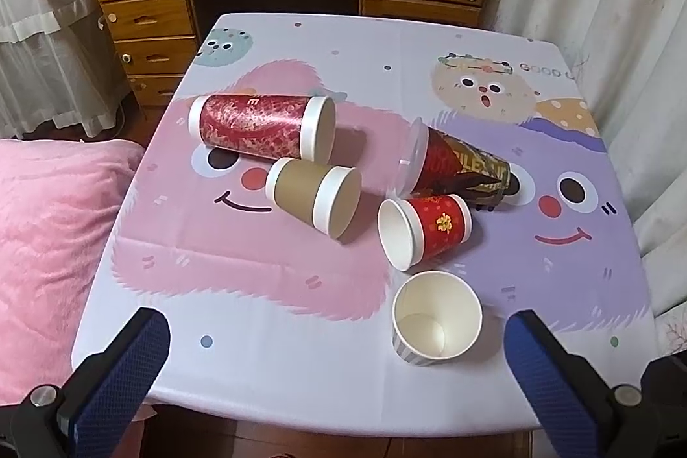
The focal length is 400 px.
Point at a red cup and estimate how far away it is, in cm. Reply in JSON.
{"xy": [264, 126], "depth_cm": 45.5}
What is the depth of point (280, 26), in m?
0.745
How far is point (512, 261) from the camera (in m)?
0.448
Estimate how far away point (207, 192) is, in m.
0.486
